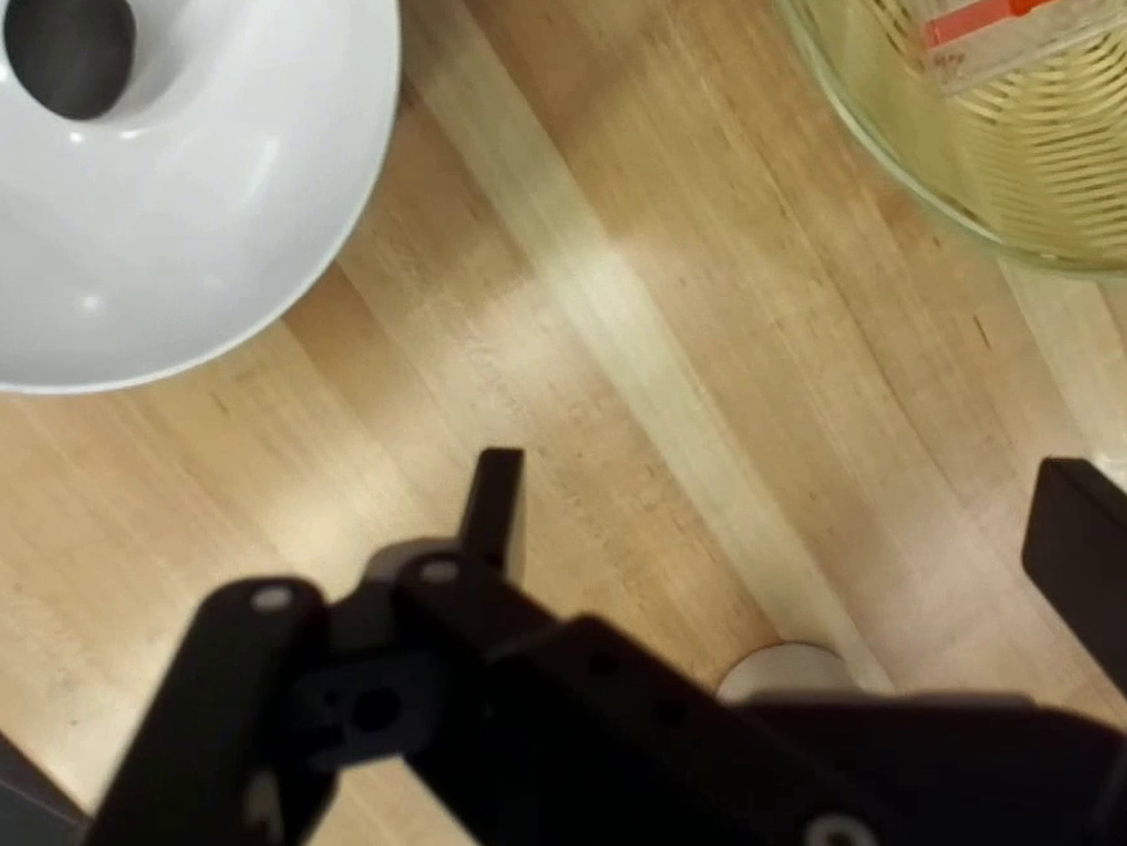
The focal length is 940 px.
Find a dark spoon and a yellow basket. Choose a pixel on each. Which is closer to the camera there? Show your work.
Dark spoon: pixel (70, 21), depth ~ 24.6 cm
Yellow basket: pixel (1126, 160), depth ~ 28.6 cm
Compare the depths: 24.6 < 28.6
Closer: dark spoon
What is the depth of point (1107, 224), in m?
0.27
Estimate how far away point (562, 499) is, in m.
0.33
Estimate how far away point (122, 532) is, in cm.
32.6
